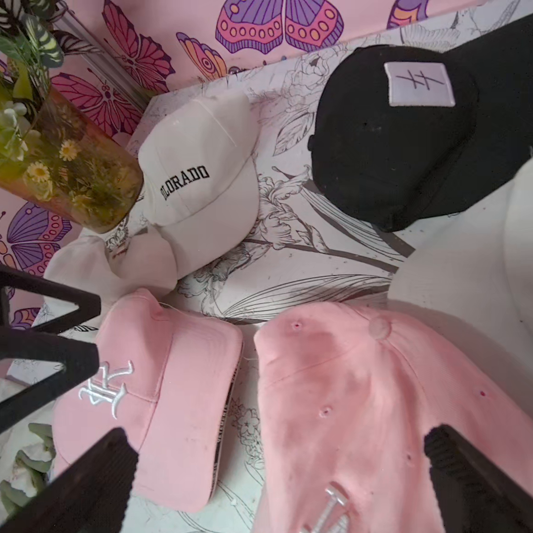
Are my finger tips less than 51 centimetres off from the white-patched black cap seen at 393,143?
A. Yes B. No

A.

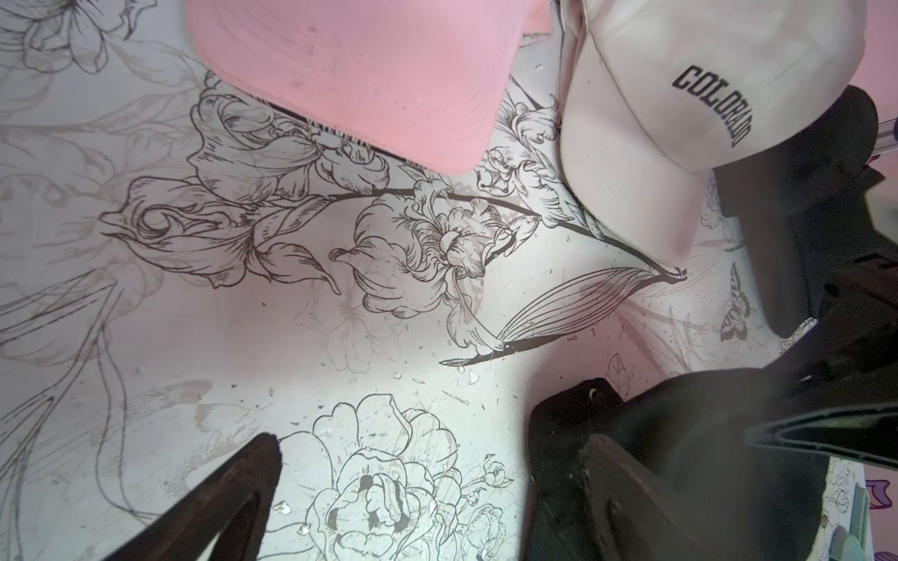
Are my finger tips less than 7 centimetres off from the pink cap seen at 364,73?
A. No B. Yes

A.

